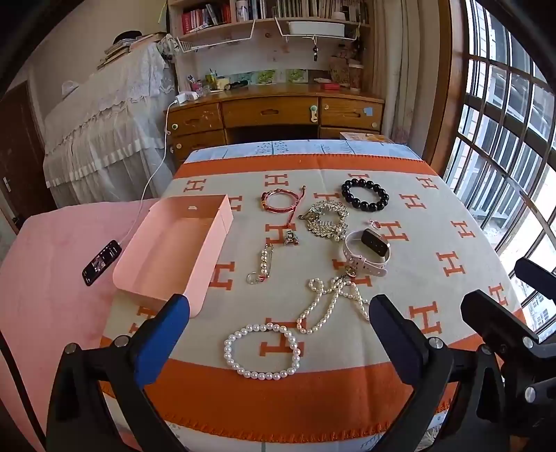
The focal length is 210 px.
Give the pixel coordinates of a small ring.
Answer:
(374, 224)

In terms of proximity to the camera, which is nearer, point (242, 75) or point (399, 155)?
point (399, 155)

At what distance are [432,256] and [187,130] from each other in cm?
120.7

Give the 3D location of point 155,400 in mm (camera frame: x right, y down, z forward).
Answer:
(-132, 179, 153)

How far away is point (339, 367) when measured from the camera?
0.18 metres

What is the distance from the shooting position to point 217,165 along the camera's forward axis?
1.567ft

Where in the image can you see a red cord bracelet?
[280,200]

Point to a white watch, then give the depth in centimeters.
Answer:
(368, 250), 27.9 centimeters

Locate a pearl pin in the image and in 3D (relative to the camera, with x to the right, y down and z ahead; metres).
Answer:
[262,264], at (-0.018, 0.036, 0.270)

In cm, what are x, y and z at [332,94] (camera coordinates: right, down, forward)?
(26.6, -68.1, 84.5)

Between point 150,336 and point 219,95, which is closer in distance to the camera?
point 150,336

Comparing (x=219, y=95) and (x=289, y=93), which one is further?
(x=219, y=95)

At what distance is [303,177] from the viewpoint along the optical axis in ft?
1.35

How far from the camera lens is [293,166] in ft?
1.47

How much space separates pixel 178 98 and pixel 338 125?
895mm

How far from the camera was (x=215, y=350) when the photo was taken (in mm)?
200

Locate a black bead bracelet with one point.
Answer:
[365,195]

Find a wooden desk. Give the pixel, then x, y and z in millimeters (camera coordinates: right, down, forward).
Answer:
(278,111), at (8, -616, 935)

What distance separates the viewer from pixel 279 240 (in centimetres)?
30.4

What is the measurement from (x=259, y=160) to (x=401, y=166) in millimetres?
349

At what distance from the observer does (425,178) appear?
407mm

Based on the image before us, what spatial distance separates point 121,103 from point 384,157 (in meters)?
1.39

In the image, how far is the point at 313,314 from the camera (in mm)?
224
